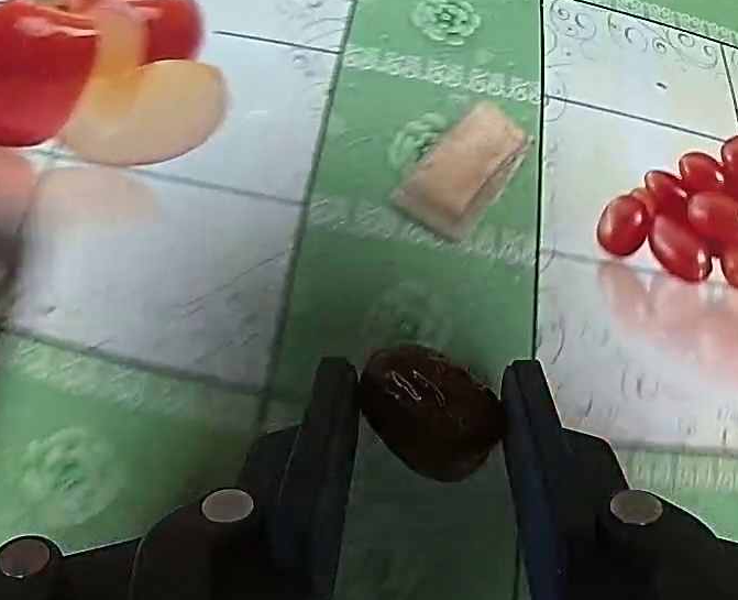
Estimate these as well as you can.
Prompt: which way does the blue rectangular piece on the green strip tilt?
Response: The rectangular piece on the green strip is beige, not blue, and its top leans to the right.

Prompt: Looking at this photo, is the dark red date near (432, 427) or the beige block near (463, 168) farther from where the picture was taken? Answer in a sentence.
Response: Comparing the dark red date near (432, 427) with the beige block near (463, 168), the object at greater depth is the beige block.

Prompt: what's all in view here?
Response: black gripper, shiny dark brown oval item, beige rectangular piece, fruit-print tablecloth

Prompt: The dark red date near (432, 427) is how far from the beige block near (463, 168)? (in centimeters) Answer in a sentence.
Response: Taking depth into account, the beige block near (463, 168) and the dark red date near (432, 427) are 5.9 centimetres apart.

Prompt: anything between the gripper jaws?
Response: yes, a shiny dark brown oval object

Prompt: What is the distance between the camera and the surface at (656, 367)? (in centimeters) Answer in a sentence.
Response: The z-distance from the camera to the surface at (656, 367) is 15.8 centimetres.

